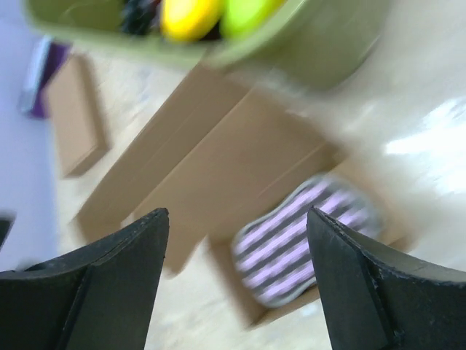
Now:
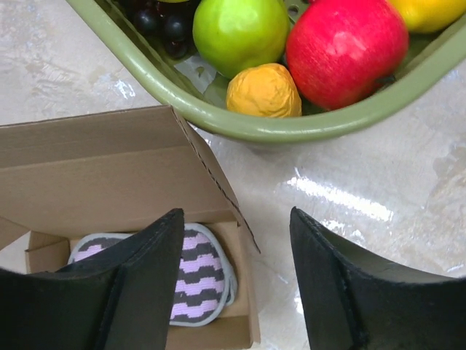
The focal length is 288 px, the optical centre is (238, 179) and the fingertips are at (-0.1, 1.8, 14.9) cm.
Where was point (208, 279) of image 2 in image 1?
[349, 211]
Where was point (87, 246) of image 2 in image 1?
[242, 237]
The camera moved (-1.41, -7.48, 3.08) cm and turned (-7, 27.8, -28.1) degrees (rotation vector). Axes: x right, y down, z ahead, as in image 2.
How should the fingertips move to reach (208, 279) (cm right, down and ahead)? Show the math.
Same point in image 1: (349, 211)
Lens distortion: small
With the camera's turn undone = (349, 211) rotated by (7, -27.8, 28.1) degrees = (191, 188)
Disparity in y = 188 − 279 = -91 px
Pixels from centre = 188 − 179 = 9 px
Depth = (focal length × move down − pixels from centre × move ahead) ÷ disparity = (288 × (-7.48) − 9 × 3.08) ÷ (-91) = (-2154.24 − 27.72) ÷ (-91) = -2181.96 ÷ (-91) = 24.0 cm
Right of the camera = (x − centre x) × depth ÷ focal length = (208 − 238) × 24.0 ÷ 288 = -2.5 cm
Down from the camera = (y − centre y) × depth ÷ focal length = (279 − 179) × 24.0 ÷ 288 = 8.3 cm
From the fingertips = (right, down, depth) − fingertips = (-2.5, 8.3, 24.0) − (-0.1, 1.8, 14.9) = (-2.4, 6.5, 9.1) cm
Is that point where the fingertips would close? no
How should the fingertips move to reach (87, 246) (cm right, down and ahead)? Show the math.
Same point in image 1: (242, 237)
Lens distortion: small
With the camera's turn undone = (242, 237) rotated by (7, -27.8, 28.1) degrees = (74, 165)
Disparity in y = 165 − 246 = -81 px
Pixels from centre = 165 − 179 = -14 px
Depth = (focal length × move down − pixels from centre × move ahead) ÷ disparity = (288 × (-7.48) − (-14) × 3.08) ÷ (-81) = (-2154.24 − (-43.12)) ÷ (-81) = -2111.12 ÷ (-81) = 26.1 cm
Right of the camera ≈ -13.9 cm
Down from the camera ≈ 6.1 cm
From the fingertips = (right, down, depth) − fingertips = (-13.9, 6.1, 26.1) − (-0.1, 1.8, 14.9) = (-13.8, 4.3, 11.2) cm
Is that point where the fingertips would close? no
